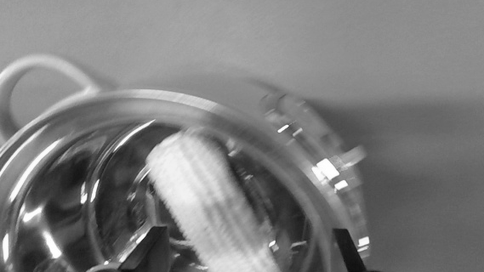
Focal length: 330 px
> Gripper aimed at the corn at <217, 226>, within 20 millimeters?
No
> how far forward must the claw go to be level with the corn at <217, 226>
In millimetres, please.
57
